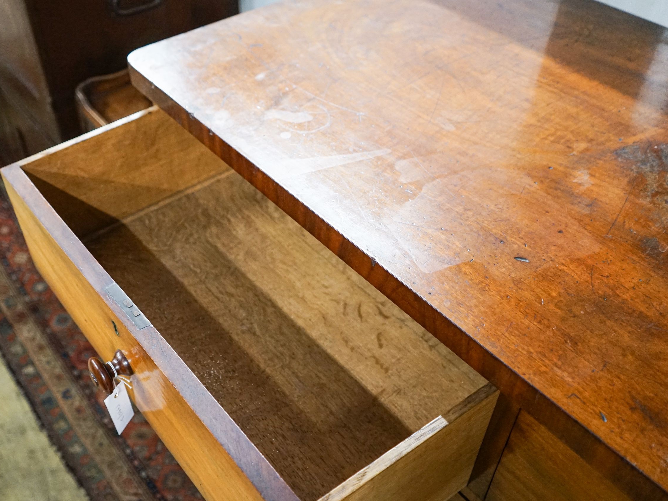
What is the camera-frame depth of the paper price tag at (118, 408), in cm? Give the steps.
Opposite edges: (114, 377), (120, 434)
Physical size parallel to the image plane ≈ 5.9 cm
Size in pixels = √((120 - 114)² + (434 - 377)²) = 57 px
Focal length ≈ 690 px
Distance = focal length × physical size / size in pixels = 690 × 5.9 / 57 = 71.4 cm
